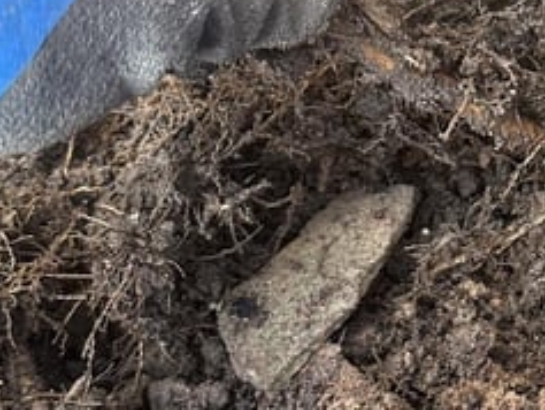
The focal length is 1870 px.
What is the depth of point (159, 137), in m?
0.541
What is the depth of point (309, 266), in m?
0.534
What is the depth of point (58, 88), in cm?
44.1
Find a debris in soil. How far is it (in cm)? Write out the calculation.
Location: (311, 286)
Endpoints: (233, 367), (403, 187)
Span in pixels = sqrt((403 - 233)^2 + (367 - 187)^2) = 248 px
Real span: about 7.0 cm
Depth = focal length * real span / span in pixels = 1870 * 7.0 / 248 = 52.8 cm
